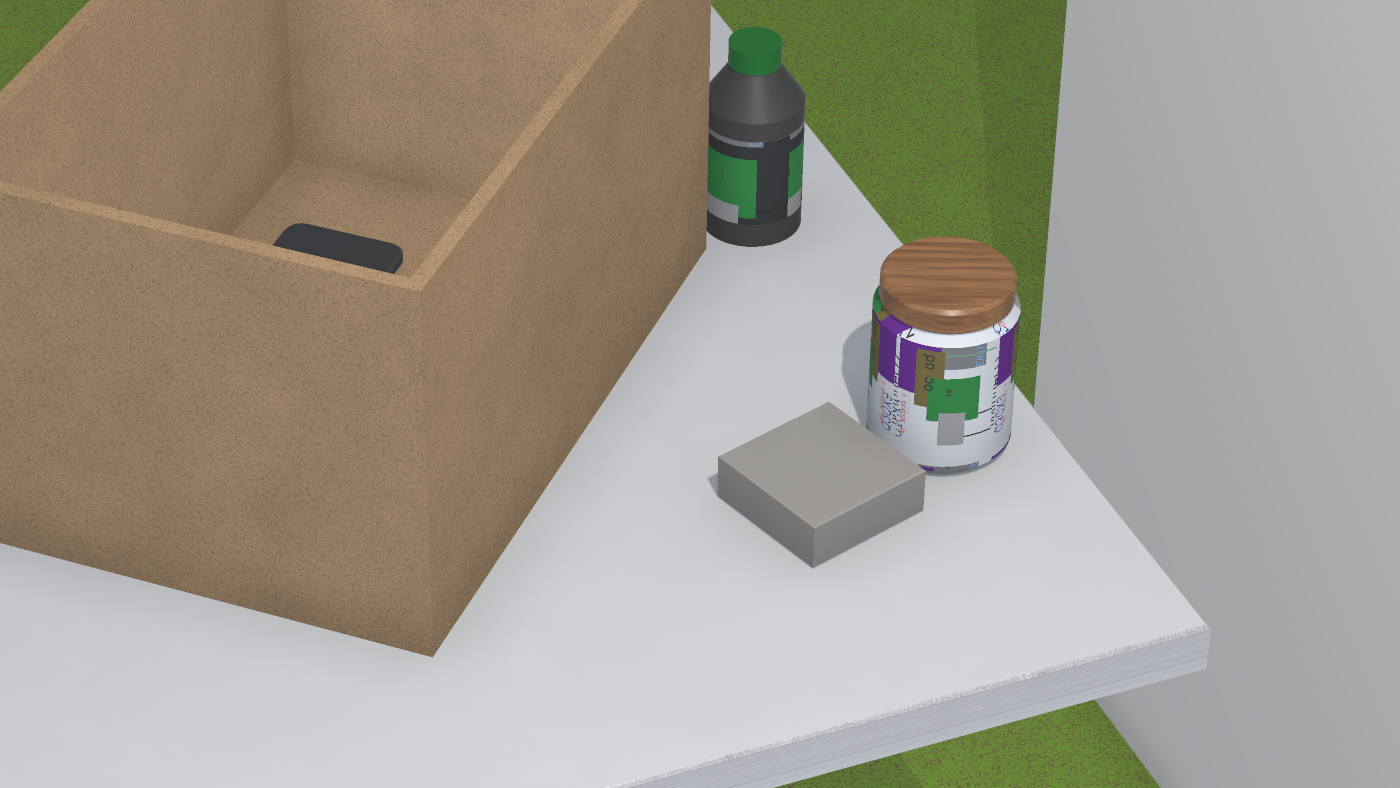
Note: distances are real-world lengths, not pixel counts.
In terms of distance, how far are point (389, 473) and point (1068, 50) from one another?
0.913m

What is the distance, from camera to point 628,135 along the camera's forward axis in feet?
6.682

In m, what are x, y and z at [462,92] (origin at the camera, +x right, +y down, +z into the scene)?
(-0.133, -0.169, 2.205)

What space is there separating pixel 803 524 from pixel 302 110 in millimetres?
454

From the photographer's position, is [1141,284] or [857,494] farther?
[1141,284]

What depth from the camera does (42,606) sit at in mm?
1957

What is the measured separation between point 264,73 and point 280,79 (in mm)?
24

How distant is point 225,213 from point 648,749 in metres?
0.485

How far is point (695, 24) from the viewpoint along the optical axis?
210.2 cm

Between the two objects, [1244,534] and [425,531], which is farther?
[1244,534]

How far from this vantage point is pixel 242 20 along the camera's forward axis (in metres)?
2.163

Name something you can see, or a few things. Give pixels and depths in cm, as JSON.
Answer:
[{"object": "box", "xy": [821, 484], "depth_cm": 200.1}, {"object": "bottle", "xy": [755, 143], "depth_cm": 217.6}]

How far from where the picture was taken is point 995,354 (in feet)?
6.597

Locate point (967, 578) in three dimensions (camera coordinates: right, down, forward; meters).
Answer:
(0.135, 0.093, 1.985)

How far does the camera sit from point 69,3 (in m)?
3.605

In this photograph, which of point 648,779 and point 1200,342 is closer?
point 648,779

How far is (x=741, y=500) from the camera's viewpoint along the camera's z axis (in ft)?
6.621

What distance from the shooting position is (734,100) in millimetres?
2171
